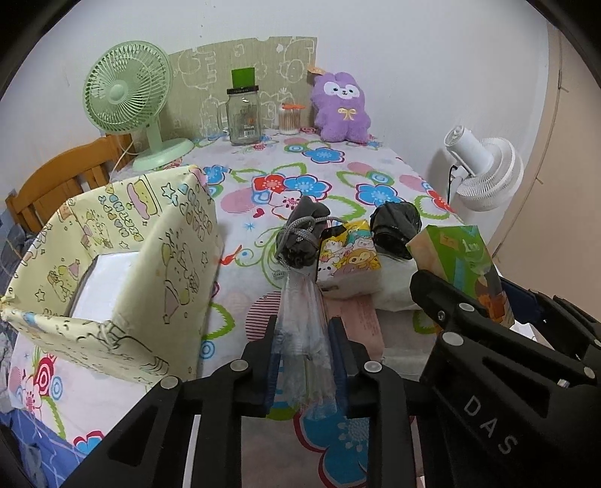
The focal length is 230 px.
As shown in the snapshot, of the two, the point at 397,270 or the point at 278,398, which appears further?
the point at 397,270

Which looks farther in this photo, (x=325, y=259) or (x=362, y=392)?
(x=325, y=259)

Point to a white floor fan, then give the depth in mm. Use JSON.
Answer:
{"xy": [485, 172], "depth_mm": 500}

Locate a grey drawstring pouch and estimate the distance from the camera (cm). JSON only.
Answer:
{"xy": [301, 236], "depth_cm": 19.5}

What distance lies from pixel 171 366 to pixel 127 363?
28mm

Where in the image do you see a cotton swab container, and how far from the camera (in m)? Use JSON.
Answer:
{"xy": [289, 120], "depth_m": 0.493}

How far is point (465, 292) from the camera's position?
0.092 metres

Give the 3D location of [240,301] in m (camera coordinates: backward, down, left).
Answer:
(-0.194, 0.034, 0.054)

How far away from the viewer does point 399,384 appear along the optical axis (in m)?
0.062

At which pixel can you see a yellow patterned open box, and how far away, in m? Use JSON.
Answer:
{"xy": [124, 262], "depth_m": 0.208}

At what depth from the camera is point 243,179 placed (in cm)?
34.6

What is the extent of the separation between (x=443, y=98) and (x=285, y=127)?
544 mm

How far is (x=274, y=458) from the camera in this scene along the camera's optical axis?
0.109 metres

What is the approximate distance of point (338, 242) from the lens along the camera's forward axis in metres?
0.199

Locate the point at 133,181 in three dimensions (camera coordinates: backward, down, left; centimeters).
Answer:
(-16.4, -7.5, 15.8)

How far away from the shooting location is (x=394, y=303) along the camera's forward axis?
17.3 centimetres

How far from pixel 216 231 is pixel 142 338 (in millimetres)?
142

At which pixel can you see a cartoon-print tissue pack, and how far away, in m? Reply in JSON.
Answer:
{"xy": [349, 259], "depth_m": 0.177}

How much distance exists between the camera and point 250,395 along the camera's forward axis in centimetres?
6.4

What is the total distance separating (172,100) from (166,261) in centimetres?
62.5

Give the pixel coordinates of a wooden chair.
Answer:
(68, 176)

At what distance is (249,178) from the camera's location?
34.7cm

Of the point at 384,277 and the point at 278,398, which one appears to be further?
the point at 384,277
